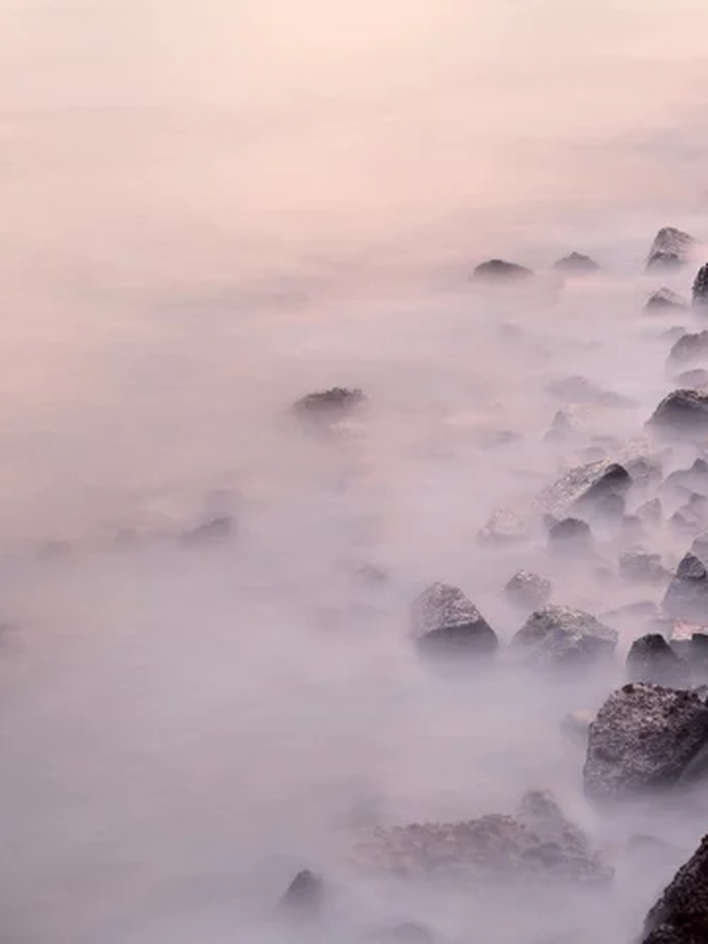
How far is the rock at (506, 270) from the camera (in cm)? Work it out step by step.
Edge pixels: (473, 270), (531, 270)
Real span: about 30.8 cm
Apparent span = 531 - 473 = 58 px
Focal length: about 1290 px
Depth = focal length * real span / apparent span = 1290 * 30.8 / 58 = 685.0 cm
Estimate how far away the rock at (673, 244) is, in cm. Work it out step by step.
Edge pixels: (650, 247), (692, 247)
Real span: about 22.8 cm
Apparent span = 692 - 650 = 42 px
Depth = focal length * real span / apparent span = 1290 * 22.8 / 42 = 700.3 cm
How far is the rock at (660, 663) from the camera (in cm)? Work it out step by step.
Edge pixels: (626, 665), (686, 665)
Real span: about 15.5 cm
Apparent span = 686 - 626 = 60 px
Depth = focal length * real span / apparent span = 1290 * 15.5 / 60 = 333.2 cm
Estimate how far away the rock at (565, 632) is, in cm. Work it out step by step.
Edge pixels: (517, 631), (617, 643)
Real span: about 27.1 cm
Apparent span = sqrt((617 - 517)^2 + (643 - 631)^2) = 101 px
Depth = focal length * real span / apparent span = 1290 * 27.1 / 101 = 346.1 cm
